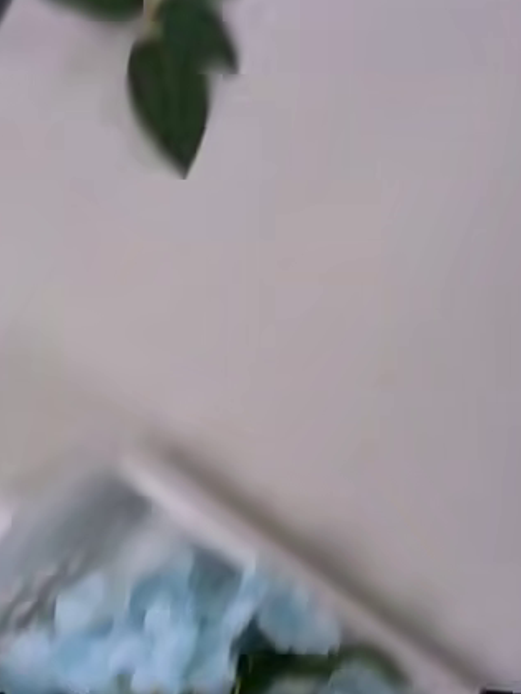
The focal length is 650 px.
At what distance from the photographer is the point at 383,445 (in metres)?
0.363

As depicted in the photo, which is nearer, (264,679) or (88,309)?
(264,679)

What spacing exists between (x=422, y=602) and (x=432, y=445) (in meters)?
0.090

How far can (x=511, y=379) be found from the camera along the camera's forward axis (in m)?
0.355

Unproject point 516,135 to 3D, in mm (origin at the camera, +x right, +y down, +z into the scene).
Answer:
(137, -112, 355)

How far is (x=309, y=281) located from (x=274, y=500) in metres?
0.127

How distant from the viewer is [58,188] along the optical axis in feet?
1.269

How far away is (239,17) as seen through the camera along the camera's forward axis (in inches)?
14.70

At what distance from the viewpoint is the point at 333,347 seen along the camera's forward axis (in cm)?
36.7

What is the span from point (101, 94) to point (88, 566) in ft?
0.912

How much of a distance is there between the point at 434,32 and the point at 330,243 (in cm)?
12.5

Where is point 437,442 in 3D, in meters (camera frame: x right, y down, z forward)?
(0.098, 0.054, 0.359)

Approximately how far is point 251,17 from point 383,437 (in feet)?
0.810

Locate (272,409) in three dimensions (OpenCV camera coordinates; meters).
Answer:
(0.007, 0.037, 0.371)

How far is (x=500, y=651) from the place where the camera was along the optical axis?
354 millimetres

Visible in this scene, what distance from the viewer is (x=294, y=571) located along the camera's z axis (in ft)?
1.102

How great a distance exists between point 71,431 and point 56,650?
0.439 ft

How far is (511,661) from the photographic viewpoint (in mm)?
353

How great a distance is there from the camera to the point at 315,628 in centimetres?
31.3

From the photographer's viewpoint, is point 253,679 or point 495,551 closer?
point 253,679

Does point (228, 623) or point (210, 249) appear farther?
point (210, 249)
